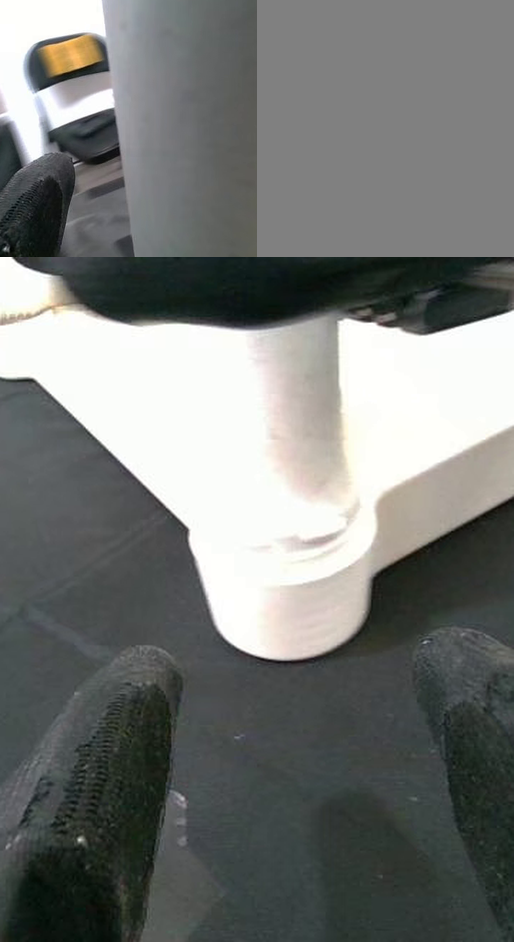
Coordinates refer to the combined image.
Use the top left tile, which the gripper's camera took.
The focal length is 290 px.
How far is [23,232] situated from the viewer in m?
0.06

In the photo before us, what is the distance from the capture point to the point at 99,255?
207 mm

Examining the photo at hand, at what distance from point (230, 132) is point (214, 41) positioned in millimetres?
14

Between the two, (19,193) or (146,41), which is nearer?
(146,41)

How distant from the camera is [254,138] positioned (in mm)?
44

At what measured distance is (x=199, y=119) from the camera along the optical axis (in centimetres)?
4.4

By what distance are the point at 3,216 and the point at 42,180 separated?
0.01 meters

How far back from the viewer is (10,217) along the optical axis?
6.4 cm

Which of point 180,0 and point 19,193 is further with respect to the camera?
point 19,193

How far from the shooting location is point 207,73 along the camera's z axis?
4.1 centimetres

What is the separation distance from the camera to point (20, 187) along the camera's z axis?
7.0cm

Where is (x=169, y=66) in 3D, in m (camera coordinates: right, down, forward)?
(0.006, -0.009, 0.043)

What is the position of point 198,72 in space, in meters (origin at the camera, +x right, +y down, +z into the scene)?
(0.010, -0.008, 0.042)

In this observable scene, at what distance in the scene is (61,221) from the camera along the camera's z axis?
75 millimetres
